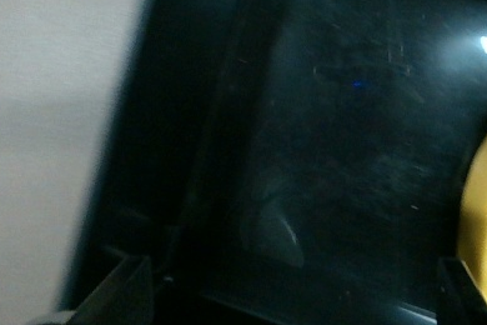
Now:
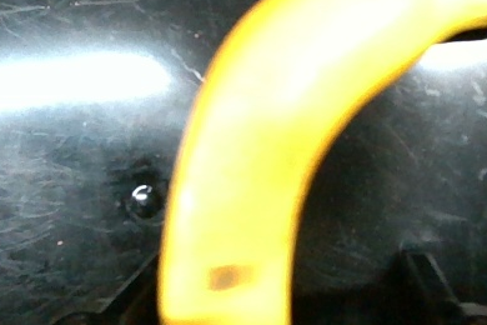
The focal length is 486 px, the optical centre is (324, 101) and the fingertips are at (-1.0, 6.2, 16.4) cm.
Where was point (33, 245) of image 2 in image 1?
[399, 205]
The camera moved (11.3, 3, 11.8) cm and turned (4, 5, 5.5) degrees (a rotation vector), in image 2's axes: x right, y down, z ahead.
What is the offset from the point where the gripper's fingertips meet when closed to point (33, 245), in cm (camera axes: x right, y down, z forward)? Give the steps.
In image 1: (399, 205)
Lens distortion: small
With the camera's turn undone = (399, 205) rotated by (-4, -5, -5.5) degrees = (368, 234)
Disparity in x = 368 - 33 = 335 px
Pixels from centre = 368 - 324 = 44 px
Depth = (focal length × move right - pixels from centre × move ahead) / disparity = (486 × 11.3 - 44 × 11.8) / 335 = (5491.8 - 519.2) / 335 = 4972.6 / 335 = 14.8 cm
Right of the camera = (x - centre x) × depth / focal length = (33 - 324) × 14.8 / 486 = -8.9 cm
Down from the camera = (y - centre y) × depth / focal length = (245 - 101) × 14.8 / 486 = 4.4 cm
Offset = (right, down, depth) - fingertips = (-8.9, 4.4, 14.8) - (-1.0, 6.2, 16.4) = (-7.9, -1.8, -1.6) cm
Would closing now pinch that exact spot? no
